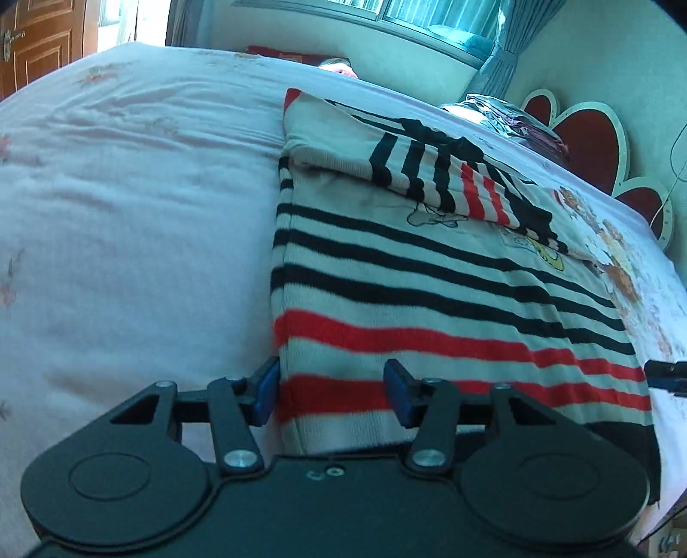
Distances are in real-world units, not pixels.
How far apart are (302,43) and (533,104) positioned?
5.152 ft

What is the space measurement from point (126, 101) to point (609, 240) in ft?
2.968

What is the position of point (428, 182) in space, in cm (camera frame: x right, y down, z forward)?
(9.3, -11.0, 30.2)

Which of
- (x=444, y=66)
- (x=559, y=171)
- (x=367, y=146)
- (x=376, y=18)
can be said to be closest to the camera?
(x=367, y=146)

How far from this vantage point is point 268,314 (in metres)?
0.174

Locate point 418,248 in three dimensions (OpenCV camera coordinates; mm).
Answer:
(66, -34, 251)

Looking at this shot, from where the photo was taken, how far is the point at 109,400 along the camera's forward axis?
0.386ft

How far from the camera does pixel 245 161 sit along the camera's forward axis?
27.0cm

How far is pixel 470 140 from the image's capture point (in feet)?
1.758

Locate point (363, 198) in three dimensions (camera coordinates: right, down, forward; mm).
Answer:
(24, -82, 272)

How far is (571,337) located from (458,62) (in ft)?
6.942

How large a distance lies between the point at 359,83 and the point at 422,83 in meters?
1.540

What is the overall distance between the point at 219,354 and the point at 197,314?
0.027m

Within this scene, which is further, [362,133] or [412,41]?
[412,41]

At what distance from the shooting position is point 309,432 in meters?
0.131

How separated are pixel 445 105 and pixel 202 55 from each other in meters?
1.375

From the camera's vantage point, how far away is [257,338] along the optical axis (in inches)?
6.42

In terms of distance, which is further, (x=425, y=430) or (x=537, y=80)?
(x=537, y=80)

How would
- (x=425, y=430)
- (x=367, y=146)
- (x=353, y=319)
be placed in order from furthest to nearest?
(x=367, y=146) > (x=353, y=319) > (x=425, y=430)

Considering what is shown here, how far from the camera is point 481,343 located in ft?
0.669

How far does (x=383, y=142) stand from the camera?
0.358 metres

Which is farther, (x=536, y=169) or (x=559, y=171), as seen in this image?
(x=559, y=171)

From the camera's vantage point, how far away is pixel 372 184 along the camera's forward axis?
0.291 metres
